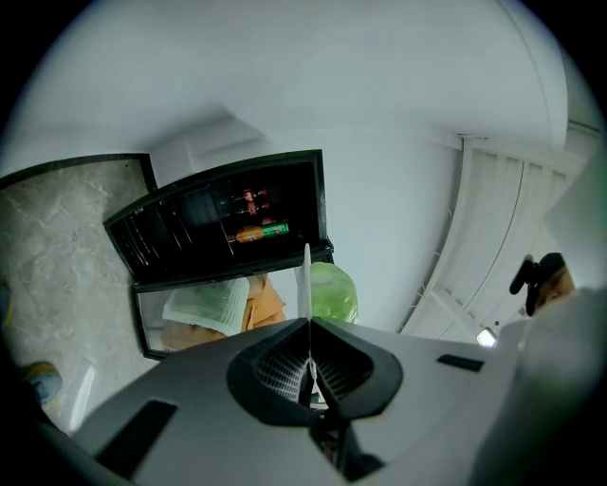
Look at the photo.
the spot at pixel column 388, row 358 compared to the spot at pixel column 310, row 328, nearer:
The spot at pixel column 388, row 358.
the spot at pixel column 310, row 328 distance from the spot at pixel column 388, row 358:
2.3 inches.
